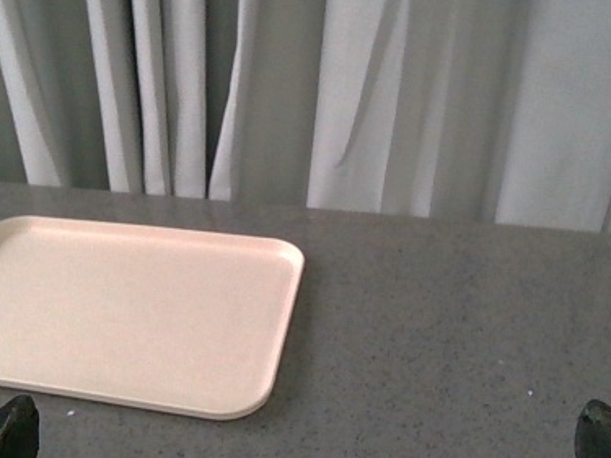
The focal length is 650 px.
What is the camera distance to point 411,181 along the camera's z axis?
66.2 cm

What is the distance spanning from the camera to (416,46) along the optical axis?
0.574 metres

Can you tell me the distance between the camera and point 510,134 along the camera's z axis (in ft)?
2.056

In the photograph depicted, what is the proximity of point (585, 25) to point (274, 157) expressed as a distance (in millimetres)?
304

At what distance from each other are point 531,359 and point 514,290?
0.092 meters

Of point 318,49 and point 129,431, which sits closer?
point 129,431

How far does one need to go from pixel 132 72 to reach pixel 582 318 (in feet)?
1.554

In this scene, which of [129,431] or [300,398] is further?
[300,398]

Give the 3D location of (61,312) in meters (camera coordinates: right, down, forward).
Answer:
(-0.199, 0.068, 0.512)

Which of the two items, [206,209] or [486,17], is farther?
[206,209]

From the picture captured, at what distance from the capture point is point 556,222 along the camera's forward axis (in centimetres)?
65.2

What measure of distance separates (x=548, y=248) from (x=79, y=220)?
45.4 centimetres

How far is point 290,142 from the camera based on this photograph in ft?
2.218

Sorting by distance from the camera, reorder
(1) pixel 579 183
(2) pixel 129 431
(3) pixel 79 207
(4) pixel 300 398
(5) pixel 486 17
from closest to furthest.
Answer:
(2) pixel 129 431, (4) pixel 300 398, (5) pixel 486 17, (1) pixel 579 183, (3) pixel 79 207

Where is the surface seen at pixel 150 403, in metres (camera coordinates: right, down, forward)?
(-0.102, 0.115, 0.415)

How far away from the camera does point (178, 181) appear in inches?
27.73

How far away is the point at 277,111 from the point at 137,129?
0.502 ft

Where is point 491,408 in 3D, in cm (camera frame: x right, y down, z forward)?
(12.4, 12.1, 43.9)

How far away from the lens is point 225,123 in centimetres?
64.9

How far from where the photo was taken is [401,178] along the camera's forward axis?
25.82 inches

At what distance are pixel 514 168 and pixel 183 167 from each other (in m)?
0.332

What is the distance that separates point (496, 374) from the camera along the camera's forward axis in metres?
0.469

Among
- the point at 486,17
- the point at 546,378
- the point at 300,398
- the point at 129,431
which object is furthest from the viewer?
the point at 486,17
